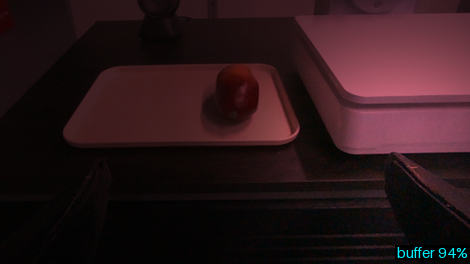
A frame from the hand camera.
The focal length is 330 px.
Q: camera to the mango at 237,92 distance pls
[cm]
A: The camera sees the mango at 237,92 at a depth of 43 centimetres.
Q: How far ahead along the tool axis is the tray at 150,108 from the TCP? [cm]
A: Along the tool axis, the tray at 150,108 sits beyond the tool tip by 34 centimetres.
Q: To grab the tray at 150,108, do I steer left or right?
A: In the photo, the tray at 150,108 is found to the left of the gripper.
